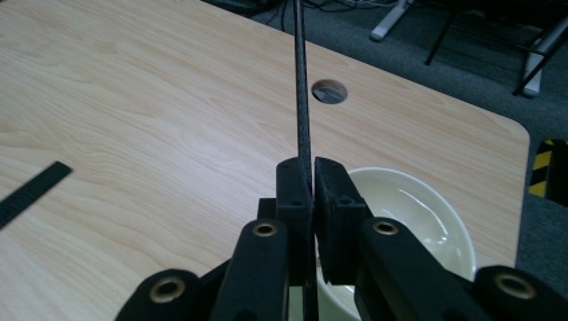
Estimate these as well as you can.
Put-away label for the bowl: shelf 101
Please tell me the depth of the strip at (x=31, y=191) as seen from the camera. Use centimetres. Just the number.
28.8

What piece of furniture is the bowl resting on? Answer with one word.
Table

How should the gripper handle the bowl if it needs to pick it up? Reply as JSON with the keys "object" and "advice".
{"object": "bowl", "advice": "Grip the rim gently with one finger inside and one outside, and keep it level while lifting."}

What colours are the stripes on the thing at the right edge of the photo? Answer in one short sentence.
The stripes are yellow and black.

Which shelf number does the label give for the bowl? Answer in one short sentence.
The label says the bowl goes on shelf 101.

